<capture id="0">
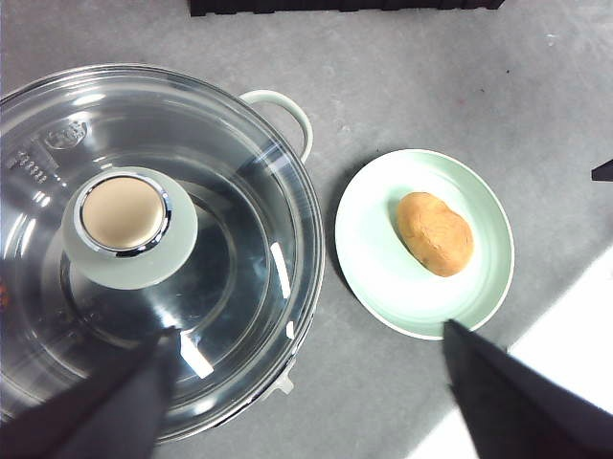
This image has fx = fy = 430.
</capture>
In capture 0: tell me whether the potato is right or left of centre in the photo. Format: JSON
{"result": "right"}
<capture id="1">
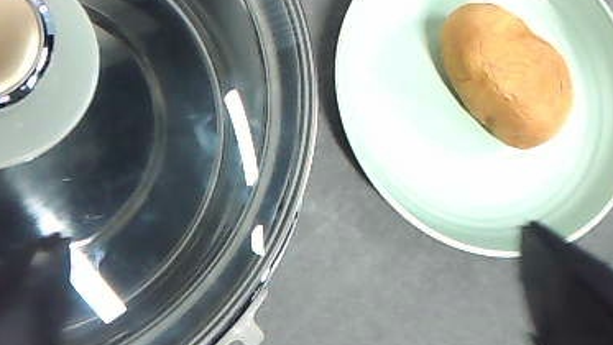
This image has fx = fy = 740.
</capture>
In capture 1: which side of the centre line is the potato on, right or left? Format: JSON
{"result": "right"}
